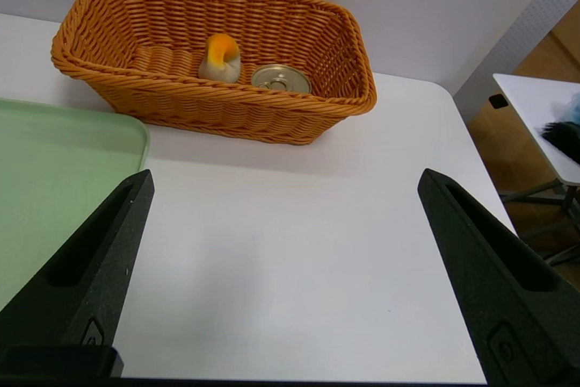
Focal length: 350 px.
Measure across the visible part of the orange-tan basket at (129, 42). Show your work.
Physical size ≈ 28.4 cm
Edge pixels: (62, 72), (370, 72)
Apparent size = 370 − 62 = 308 px
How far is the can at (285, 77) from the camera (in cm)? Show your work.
Physical size ≈ 6.4 cm
Edge pixels: (252, 74), (309, 80)
Apparent size = √((309 − 252)² + (80 − 74)²) = 57 px
Distance = focal length × physical size ÷ apparent size = 350 × 6.4 ÷ 57 = 39.3 cm
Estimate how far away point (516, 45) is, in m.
1.286
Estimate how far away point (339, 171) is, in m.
0.390
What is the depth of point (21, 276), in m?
0.264
